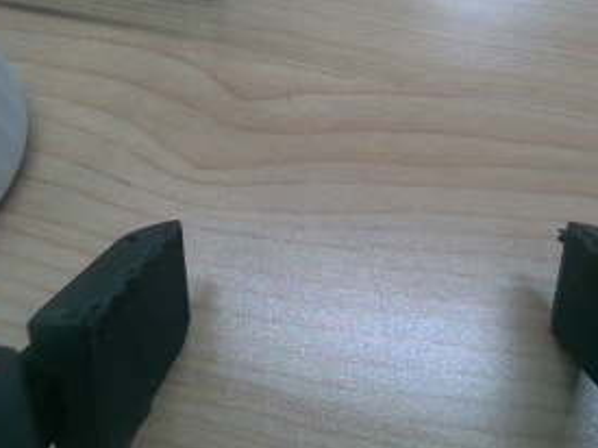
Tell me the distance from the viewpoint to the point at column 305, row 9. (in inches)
Somewhere near 6.0 in.
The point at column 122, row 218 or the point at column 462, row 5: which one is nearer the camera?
The point at column 122, row 218, I think.
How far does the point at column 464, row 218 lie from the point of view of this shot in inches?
The camera is 4.5 in from the point at column 464, row 218.
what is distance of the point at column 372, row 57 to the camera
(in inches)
5.5 in or so.
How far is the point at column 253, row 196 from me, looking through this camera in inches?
I'd estimate 4.7 in.
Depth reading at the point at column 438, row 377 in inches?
Depth: 3.8 in.
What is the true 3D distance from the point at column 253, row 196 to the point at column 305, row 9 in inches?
I'd say 2.8 in.
